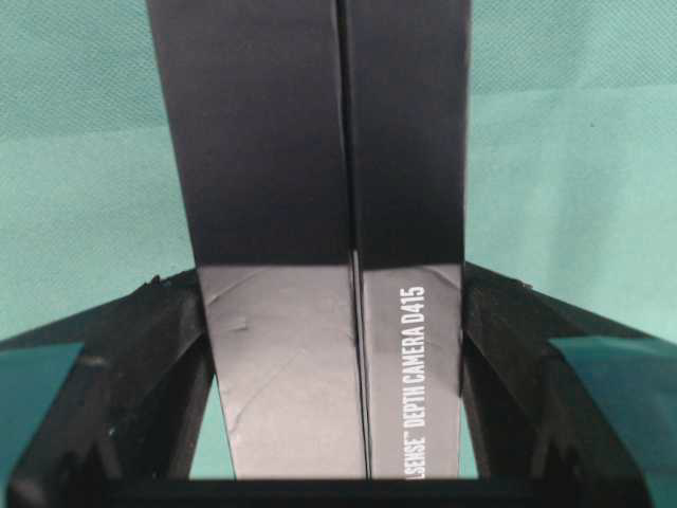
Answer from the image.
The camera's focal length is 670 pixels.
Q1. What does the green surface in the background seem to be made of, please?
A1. It seems to be made of woven fabric.

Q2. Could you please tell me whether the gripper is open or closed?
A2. Partly open, around the box

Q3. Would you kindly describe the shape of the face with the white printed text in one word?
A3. Rectangular

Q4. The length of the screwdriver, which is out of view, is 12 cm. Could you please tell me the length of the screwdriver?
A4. The screwdriver is 12 cm long.

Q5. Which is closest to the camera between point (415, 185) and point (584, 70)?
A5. point (415, 185)

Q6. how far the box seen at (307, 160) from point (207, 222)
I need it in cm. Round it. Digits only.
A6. 2

